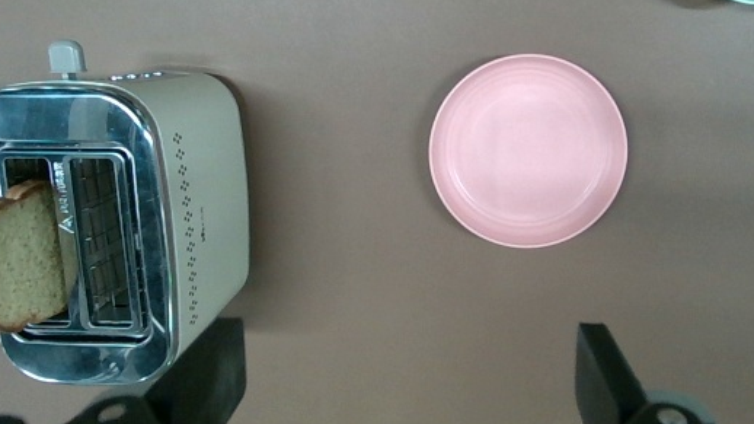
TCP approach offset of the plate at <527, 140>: 42.6 centimetres.
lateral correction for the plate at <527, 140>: Right.
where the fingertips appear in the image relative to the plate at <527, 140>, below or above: Below.
